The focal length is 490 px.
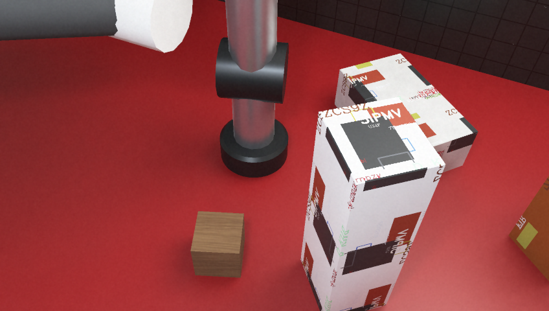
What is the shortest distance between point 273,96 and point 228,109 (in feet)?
0.586

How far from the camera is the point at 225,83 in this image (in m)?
0.497

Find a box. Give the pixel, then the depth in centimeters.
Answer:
[365, 202], 33.4 centimeters

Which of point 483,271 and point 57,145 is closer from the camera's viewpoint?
point 483,271

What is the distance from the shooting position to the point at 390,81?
62.1 cm

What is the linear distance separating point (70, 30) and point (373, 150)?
0.791 feet

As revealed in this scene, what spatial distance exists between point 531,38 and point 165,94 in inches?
20.09

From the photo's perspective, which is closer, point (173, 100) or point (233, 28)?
point (233, 28)

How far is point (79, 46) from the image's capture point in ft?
2.489

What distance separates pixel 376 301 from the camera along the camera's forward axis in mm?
469

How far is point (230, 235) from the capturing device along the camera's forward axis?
0.479m

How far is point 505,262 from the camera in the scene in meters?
0.519

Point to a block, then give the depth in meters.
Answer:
[218, 244], 0.472 meters

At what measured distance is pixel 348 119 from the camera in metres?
0.355

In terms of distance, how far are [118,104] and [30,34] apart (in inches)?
12.35

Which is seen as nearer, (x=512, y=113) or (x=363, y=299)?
(x=363, y=299)

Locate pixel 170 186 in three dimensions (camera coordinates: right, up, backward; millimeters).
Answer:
(-122, -37, -577)

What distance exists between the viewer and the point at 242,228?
48.7 cm

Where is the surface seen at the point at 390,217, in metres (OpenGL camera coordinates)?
(0.085, -0.045, -0.359)
